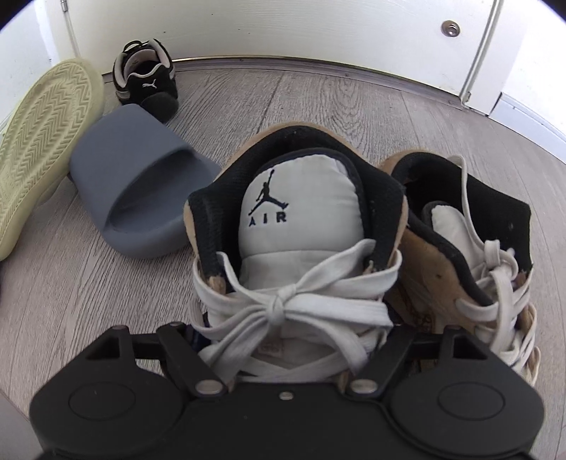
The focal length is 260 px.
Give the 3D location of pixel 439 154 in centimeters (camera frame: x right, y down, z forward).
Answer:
(19.0, -11.4, 28.1)

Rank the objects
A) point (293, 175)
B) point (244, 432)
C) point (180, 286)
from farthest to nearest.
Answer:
point (180, 286), point (293, 175), point (244, 432)

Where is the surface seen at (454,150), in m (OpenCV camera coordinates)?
(0.222, -0.127, 0.290)

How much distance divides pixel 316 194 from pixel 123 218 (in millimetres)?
160

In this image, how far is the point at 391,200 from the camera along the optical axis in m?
0.092

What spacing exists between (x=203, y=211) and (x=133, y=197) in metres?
0.127

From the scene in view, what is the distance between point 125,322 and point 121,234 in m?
0.068

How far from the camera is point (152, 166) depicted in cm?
18.8

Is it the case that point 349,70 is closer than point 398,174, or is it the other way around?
point 398,174

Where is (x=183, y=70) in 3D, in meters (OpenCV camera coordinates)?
(-0.191, -0.317, 0.377)

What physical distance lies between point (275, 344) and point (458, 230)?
0.358 ft

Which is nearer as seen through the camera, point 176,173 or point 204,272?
point 204,272

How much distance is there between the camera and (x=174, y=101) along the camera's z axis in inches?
10.96

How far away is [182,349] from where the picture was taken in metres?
0.075

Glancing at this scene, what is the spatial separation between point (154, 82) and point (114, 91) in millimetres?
233

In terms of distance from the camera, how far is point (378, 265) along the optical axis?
0.293 ft

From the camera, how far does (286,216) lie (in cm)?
10.0

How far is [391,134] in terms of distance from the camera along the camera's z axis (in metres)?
0.291

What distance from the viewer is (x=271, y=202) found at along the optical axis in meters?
0.105

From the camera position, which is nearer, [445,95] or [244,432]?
[244,432]

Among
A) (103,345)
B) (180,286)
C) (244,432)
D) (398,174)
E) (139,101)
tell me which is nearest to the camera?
(244,432)

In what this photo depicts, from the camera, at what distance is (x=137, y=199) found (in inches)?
7.31

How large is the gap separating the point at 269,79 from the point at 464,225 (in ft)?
1.180
